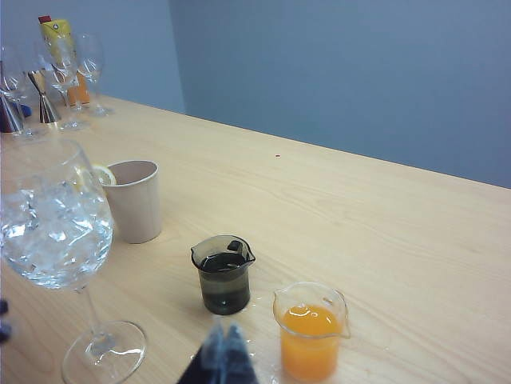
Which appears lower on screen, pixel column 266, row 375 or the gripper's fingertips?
pixel column 266, row 375
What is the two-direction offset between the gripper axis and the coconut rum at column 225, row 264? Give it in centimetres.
3.1 centimetres left, 17.5 centimetres down
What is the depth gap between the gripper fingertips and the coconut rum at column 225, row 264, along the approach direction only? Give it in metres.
0.213 metres
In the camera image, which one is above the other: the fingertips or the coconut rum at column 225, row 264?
the coconut rum at column 225, row 264
